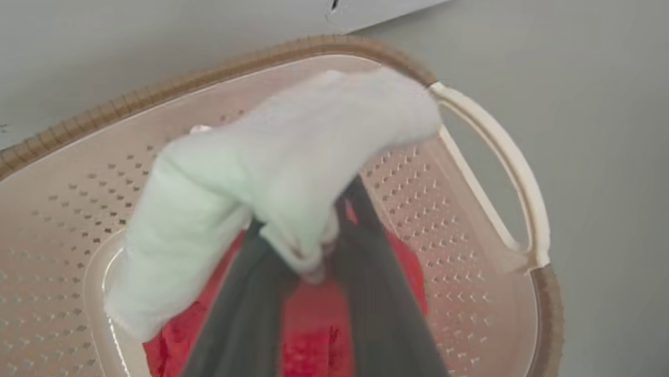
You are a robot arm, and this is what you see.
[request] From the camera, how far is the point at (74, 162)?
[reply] Estimated at 237 mm.
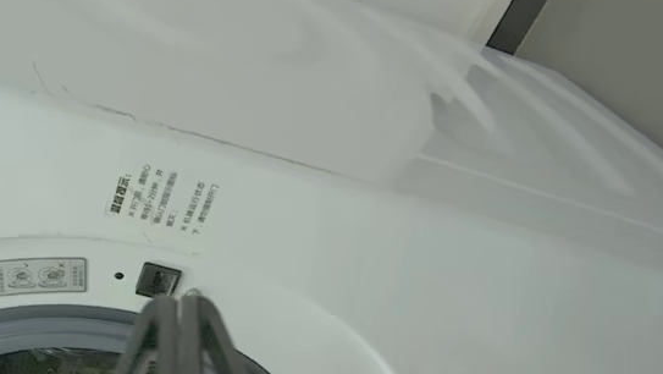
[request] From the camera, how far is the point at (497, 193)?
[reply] Estimated at 369 mm.
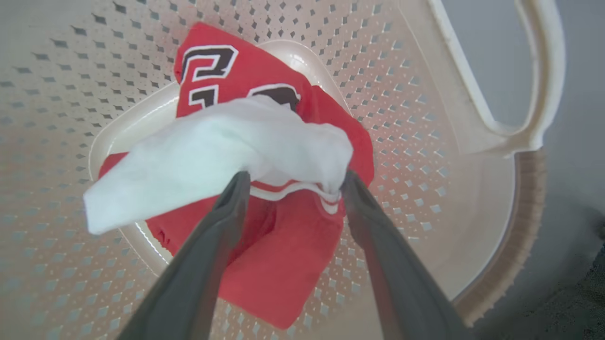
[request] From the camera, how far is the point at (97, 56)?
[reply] Estimated at 142 mm.
